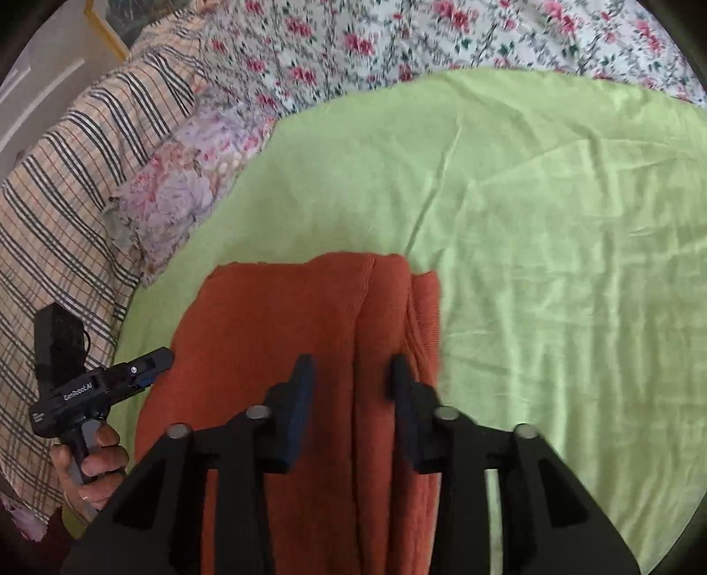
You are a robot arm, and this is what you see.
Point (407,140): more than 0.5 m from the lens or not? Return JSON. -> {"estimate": false}
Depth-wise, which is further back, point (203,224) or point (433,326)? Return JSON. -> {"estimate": "point (203,224)"}
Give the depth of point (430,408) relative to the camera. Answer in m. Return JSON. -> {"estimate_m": 0.082}
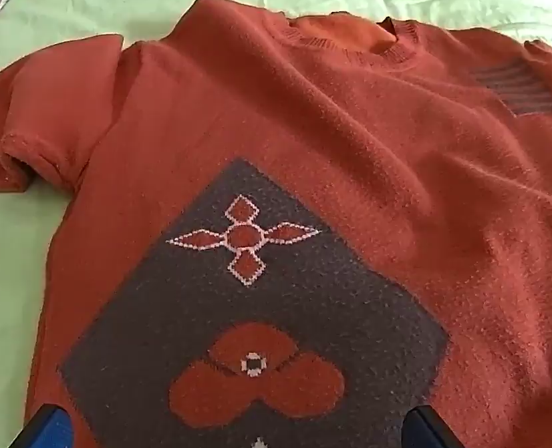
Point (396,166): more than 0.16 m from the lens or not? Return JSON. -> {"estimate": true}
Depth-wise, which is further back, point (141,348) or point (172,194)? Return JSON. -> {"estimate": "point (172,194)"}
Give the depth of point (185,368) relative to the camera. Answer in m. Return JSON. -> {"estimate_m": 0.163}
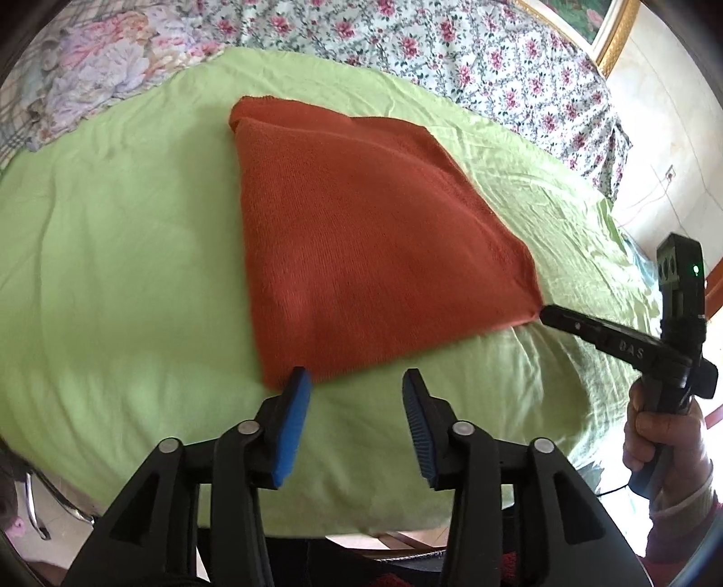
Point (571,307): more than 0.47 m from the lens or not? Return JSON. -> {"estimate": false}
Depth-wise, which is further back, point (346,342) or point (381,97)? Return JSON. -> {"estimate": "point (381,97)"}
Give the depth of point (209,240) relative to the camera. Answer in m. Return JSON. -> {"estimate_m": 0.170}
